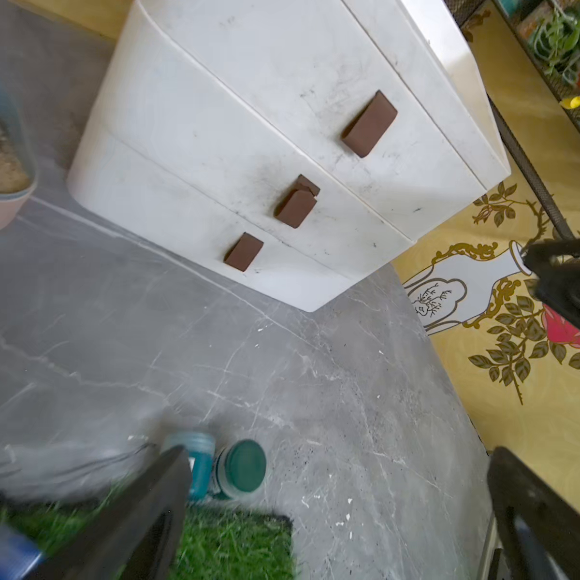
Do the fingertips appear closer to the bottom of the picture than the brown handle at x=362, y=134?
Yes

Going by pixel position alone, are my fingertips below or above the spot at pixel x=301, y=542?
Above

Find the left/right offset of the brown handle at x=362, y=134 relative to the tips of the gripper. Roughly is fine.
Right: 0.02 meters

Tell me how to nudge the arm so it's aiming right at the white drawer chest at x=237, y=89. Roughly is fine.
Left: 0.06 meters and up: 0.10 meters

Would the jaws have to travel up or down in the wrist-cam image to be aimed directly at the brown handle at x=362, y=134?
Up

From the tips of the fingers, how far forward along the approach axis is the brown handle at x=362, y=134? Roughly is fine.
0.18 meters

